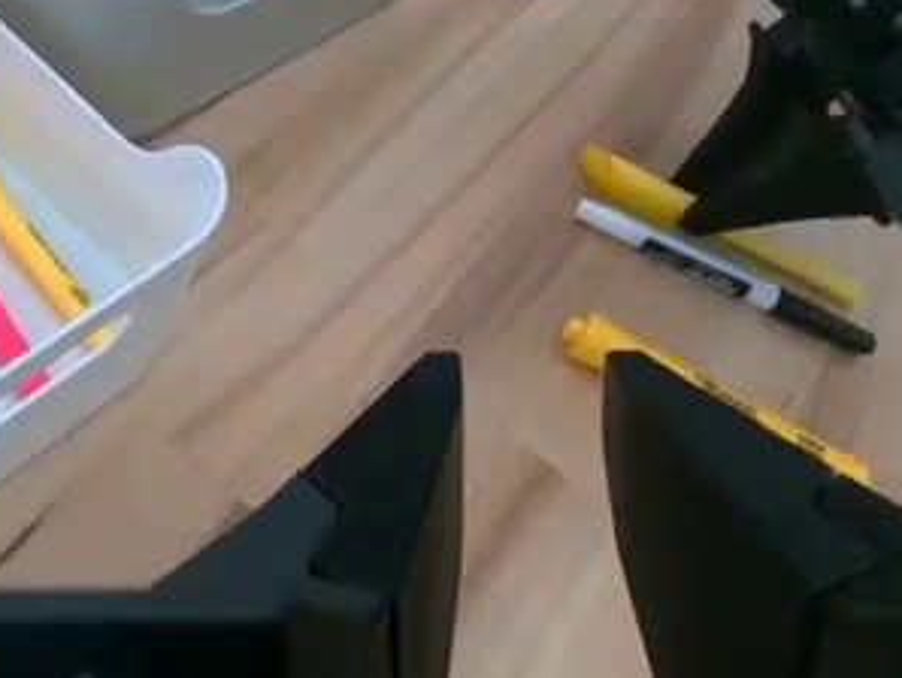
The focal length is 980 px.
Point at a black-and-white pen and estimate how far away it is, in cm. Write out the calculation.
Pixel: (634, 234)
Endpoints: (578, 206), (873, 347)
Apparent size = √((873 - 578)² + (347 - 206)²) = 327 px
True size ≈ 13.6 cm
Distance from the camera = focal length · true size / apparent size = 980 · 13.6 / 327 = 40.8 cm
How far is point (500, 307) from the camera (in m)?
0.36
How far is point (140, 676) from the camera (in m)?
0.04
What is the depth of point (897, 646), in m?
0.05
